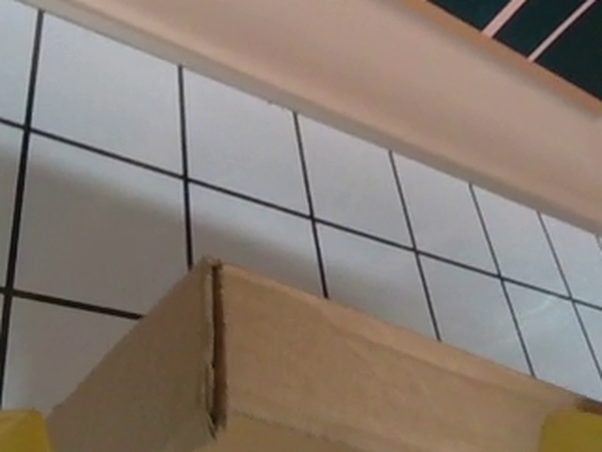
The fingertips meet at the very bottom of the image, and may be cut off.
fingertip distance (the box near (381, 400))	13.0 cm
